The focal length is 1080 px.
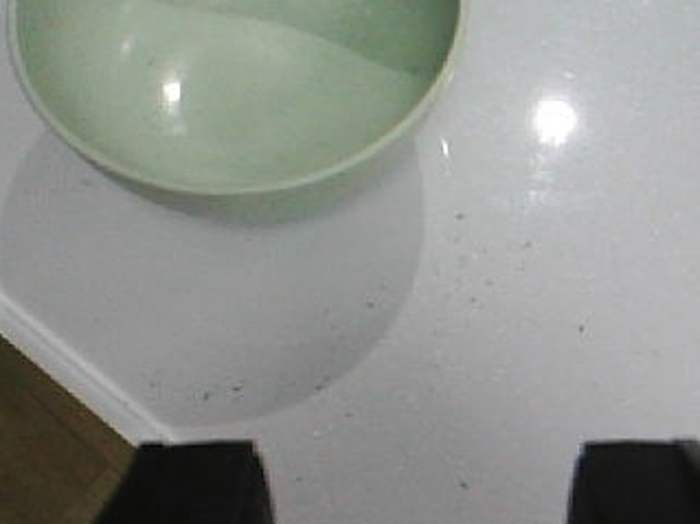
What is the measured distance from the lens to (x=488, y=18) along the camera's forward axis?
385 mm

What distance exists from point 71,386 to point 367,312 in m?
0.092

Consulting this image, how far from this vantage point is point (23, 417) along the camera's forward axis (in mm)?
1197

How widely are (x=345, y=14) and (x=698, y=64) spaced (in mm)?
126

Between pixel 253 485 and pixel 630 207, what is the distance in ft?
0.882

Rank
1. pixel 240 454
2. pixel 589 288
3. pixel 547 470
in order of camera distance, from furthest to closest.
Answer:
pixel 589 288 → pixel 547 470 → pixel 240 454

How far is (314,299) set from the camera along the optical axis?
0.340m

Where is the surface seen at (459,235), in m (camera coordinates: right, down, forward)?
(0.036, -0.009, 0.348)

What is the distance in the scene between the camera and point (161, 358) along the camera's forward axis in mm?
333

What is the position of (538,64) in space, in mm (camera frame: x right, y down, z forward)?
(66, -69, 376)

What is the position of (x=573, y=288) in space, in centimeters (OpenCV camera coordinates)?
(7.1, 0.8, 34.0)

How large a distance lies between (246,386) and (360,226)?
6.4 centimetres

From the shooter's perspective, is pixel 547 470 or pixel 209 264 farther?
pixel 209 264

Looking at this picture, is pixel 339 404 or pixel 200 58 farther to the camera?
pixel 200 58

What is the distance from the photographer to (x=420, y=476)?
12.43 inches

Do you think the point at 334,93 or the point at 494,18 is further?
the point at 494,18

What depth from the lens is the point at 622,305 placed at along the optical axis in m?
0.337

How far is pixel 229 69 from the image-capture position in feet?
1.181

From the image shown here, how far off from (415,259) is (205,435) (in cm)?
8.5

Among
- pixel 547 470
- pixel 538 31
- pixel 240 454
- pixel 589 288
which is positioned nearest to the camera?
pixel 240 454

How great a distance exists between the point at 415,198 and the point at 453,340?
0.051m

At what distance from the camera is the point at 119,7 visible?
348 mm

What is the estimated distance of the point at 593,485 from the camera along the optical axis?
0.103 metres
